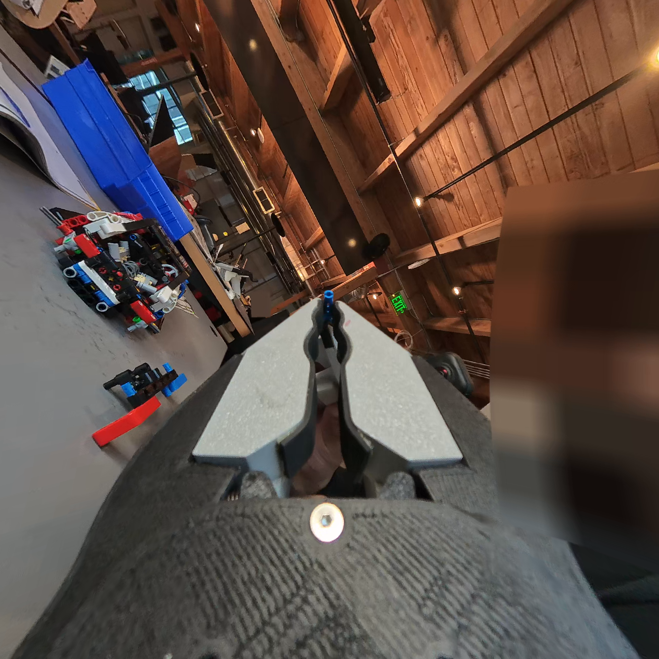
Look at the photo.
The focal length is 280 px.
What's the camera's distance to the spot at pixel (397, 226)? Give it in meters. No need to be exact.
4.36 meters
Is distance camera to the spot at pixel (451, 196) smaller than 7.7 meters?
yes
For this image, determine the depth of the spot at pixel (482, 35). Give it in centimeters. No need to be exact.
222 centimeters
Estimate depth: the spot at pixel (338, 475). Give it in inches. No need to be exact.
11 inches
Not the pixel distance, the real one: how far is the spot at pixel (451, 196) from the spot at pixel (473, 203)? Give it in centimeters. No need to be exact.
30 centimeters
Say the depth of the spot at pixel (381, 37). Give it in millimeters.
2949 millimeters
